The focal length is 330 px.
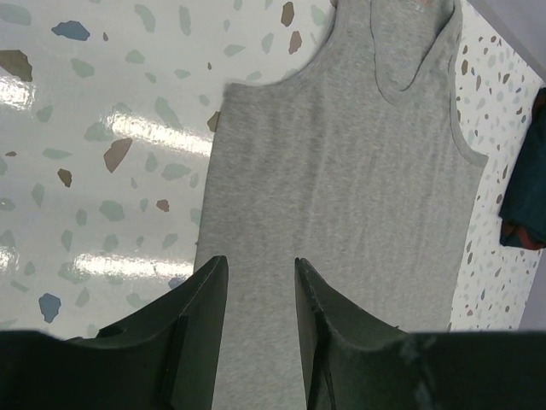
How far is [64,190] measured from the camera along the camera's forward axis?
221 millimetres

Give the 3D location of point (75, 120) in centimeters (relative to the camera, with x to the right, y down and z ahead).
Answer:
(-13.3, -5.8, 21.6)

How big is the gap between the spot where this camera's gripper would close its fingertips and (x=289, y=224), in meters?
0.178

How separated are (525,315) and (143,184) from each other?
0.837 metres

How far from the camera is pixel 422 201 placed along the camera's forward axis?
0.432 meters

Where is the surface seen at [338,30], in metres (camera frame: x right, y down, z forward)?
(0.056, -0.165, 0.308)

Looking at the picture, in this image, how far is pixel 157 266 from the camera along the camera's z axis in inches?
10.41

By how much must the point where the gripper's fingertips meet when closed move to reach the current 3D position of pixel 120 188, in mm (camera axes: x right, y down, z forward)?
(-106, -38, 91)

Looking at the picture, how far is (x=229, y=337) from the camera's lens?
31.4 cm

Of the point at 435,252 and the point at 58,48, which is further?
the point at 435,252

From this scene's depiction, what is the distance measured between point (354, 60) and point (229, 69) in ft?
0.442

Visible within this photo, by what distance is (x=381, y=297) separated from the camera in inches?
16.75

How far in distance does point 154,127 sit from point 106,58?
0.053 m

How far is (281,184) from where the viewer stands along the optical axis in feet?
1.023

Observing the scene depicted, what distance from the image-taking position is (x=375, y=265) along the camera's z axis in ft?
1.334

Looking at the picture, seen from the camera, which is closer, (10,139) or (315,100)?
(10,139)

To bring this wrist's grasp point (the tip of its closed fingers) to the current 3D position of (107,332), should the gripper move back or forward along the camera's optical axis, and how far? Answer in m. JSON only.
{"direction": "back", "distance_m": 0.079}

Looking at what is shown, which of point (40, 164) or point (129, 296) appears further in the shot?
point (129, 296)

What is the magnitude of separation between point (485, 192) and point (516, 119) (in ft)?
0.429

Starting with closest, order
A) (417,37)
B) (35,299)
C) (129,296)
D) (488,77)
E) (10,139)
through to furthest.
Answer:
(10,139), (35,299), (129,296), (417,37), (488,77)

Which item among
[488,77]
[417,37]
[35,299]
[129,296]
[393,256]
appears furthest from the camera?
[488,77]

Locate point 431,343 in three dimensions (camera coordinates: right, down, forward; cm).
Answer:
(1.5, 1.3, 3.2)

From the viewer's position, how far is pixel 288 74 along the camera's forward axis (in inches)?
11.57

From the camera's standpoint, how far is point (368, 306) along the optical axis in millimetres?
415

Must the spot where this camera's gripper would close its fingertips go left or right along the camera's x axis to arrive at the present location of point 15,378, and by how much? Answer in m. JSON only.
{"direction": "left", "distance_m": 0.017}

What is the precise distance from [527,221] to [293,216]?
47.2 cm
